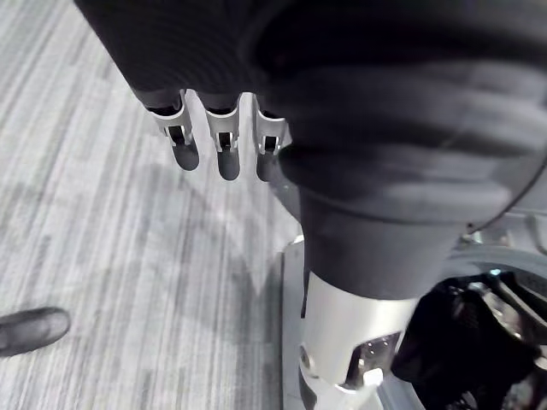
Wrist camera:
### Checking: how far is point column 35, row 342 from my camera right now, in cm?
Close to 41.6 centimeters.

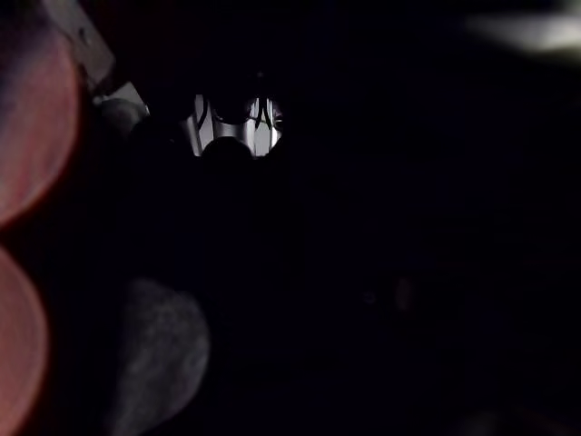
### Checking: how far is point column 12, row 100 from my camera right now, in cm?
Close to 5.2 centimeters.

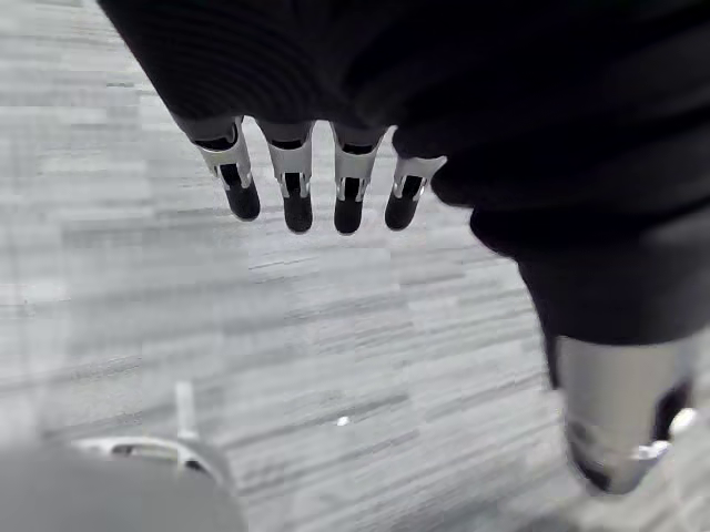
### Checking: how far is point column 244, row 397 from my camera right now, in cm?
Close to 54.3 centimeters.

